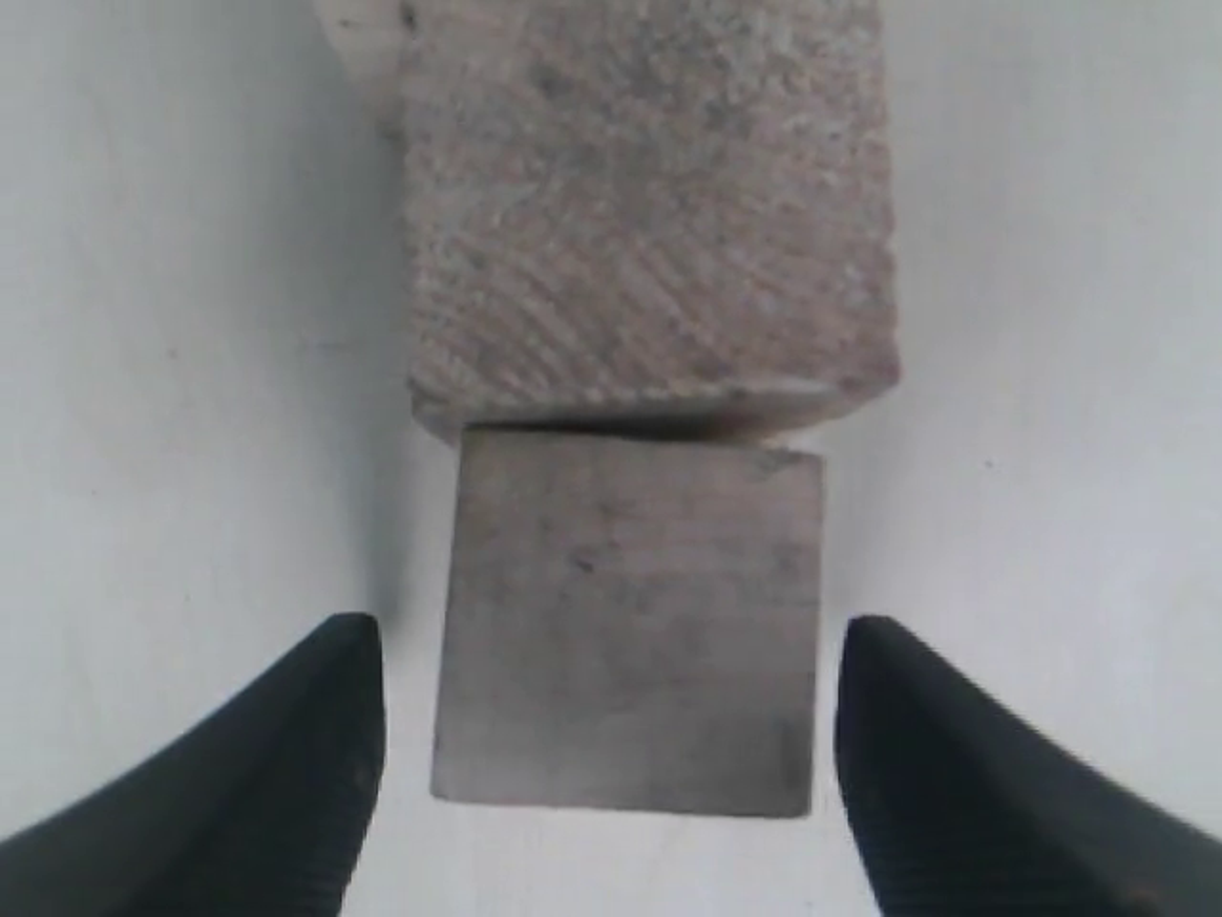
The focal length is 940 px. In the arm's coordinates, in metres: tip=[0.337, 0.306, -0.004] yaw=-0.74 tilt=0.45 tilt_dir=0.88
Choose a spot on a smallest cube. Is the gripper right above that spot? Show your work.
Smallest cube: at (627, 623)
Spot straight below the gripper: (604, 676)
Gap right in the picture ≈ 0.002 m
Gap up in the picture ≈ 0.010 m
Picture right, in the arm's axes = (cos(yaw), sin(yaw)) = (cos(-0.74), sin(-0.74)) = (0.738, -0.674)
Picture up, in the arm's axes = (-sin(yaw), cos(yaw)) = (0.674, 0.738)
Move = gap right × picture right + gap up × picture up = 0.002 × (0.738, -0.674) + 0.010 × (0.674, 0.738) = (0.008, 0.006) m
Goal = tip + move = (0.337, 0.306) + (0.008, 0.006) = (0.345, 0.312) m
Length of the move = √(0.008² + 0.006²) = 0.010 m
Lined up (within 0.02 m)? 0.010 < 0.02, so yes
